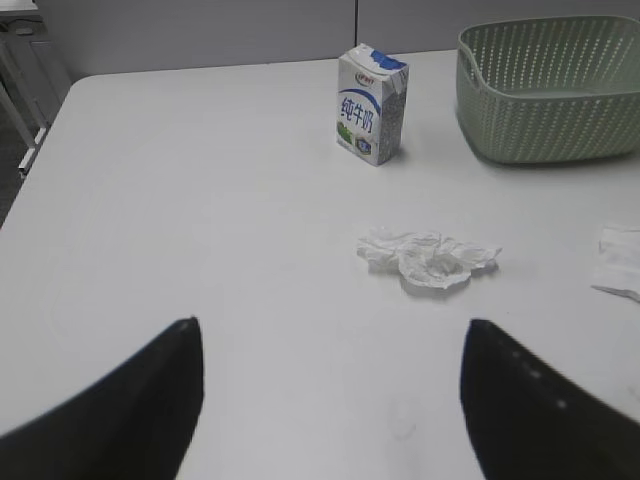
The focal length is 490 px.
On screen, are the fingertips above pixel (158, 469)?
Yes.
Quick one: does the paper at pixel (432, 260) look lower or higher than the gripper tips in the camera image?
The paper at pixel (432, 260) is higher in the camera image.
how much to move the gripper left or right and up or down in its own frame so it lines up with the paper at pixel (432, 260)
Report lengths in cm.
Move 9.1 cm to the right and 10.5 cm down.
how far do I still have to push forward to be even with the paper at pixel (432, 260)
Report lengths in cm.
That'd be 28.7 cm.
